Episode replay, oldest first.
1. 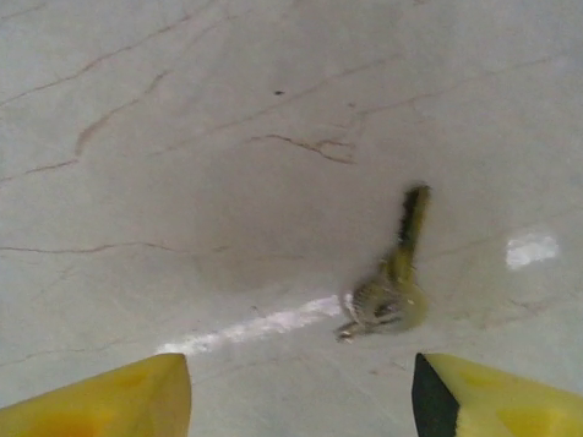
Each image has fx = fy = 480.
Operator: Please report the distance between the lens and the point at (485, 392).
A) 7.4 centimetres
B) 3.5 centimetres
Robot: A) 7.4 centimetres
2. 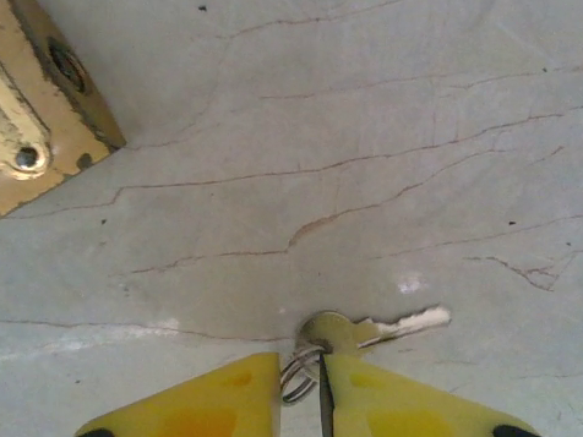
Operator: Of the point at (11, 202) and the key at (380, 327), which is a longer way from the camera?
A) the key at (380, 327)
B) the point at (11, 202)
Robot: A) the key at (380, 327)
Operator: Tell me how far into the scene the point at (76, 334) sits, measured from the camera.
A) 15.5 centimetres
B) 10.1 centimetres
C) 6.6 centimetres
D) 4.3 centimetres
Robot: B) 10.1 centimetres
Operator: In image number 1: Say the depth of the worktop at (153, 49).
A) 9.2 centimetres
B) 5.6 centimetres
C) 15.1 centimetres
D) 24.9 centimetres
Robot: A) 9.2 centimetres
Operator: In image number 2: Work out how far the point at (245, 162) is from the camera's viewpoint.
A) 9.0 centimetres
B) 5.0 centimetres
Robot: A) 9.0 centimetres
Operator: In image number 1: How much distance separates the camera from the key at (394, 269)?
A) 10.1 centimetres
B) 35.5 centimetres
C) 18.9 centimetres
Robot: A) 10.1 centimetres
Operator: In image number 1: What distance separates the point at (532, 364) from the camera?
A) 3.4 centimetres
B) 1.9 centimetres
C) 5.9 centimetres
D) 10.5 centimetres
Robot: D) 10.5 centimetres
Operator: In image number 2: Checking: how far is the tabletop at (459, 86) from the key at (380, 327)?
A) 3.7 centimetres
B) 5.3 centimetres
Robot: B) 5.3 centimetres
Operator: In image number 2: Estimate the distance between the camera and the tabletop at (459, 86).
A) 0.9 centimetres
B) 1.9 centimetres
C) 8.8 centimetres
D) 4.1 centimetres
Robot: C) 8.8 centimetres
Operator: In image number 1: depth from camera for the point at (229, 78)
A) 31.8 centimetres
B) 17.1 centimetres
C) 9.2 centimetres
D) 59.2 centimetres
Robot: C) 9.2 centimetres
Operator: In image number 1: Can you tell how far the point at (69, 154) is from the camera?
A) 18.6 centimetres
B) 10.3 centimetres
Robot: B) 10.3 centimetres
